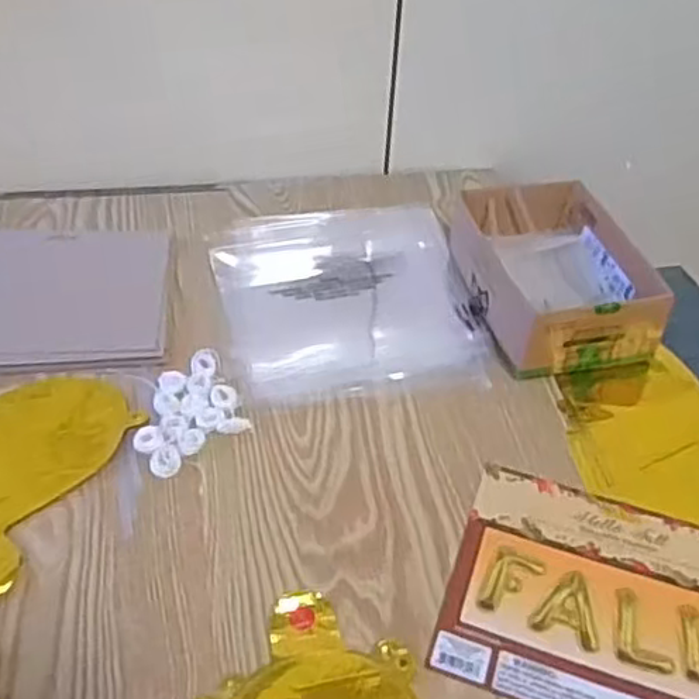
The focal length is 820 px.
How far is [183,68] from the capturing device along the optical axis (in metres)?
0.794

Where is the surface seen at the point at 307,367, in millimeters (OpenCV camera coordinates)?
(-33, 14, 665)

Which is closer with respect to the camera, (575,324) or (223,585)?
(223,585)

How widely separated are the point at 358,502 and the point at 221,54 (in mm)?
471

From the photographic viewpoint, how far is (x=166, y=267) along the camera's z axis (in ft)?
2.446

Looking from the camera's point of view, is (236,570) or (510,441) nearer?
(236,570)

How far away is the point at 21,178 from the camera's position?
2.706 ft

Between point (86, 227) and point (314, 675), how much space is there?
0.501 meters

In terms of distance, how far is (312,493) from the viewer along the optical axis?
0.571m

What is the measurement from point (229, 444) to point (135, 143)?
15.31 inches

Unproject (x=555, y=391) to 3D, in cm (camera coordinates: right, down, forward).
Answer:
(16.7, 3.3, 66.3)

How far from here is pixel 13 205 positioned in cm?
81.6

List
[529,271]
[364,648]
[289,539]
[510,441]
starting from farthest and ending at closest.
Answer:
[529,271] → [510,441] → [289,539] → [364,648]

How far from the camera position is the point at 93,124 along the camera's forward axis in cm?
81.2

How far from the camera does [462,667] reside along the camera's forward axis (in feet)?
1.584

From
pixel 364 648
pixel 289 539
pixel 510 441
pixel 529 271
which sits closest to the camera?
pixel 364 648

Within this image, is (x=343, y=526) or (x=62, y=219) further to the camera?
(x=62, y=219)

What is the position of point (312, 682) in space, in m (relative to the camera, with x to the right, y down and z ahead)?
(-0.021, 0.187, 0.472)

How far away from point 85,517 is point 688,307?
1.924 feet

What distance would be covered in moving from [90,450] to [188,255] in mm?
240

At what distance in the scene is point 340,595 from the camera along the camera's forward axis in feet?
1.686

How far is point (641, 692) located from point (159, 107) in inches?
26.02

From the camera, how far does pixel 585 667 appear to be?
1.603ft
